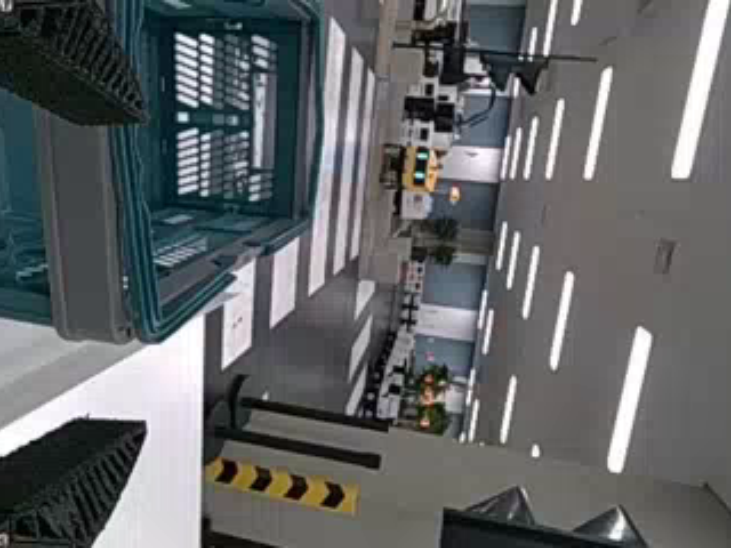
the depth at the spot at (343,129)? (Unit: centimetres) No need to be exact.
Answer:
467 centimetres
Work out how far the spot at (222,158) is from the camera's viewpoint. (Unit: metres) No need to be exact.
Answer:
0.49 metres
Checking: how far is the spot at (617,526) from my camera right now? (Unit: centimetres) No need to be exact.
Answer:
176 centimetres
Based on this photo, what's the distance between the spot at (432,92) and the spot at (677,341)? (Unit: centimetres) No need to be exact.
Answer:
651 centimetres
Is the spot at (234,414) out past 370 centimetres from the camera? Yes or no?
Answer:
No
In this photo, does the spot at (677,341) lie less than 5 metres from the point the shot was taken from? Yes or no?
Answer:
Yes
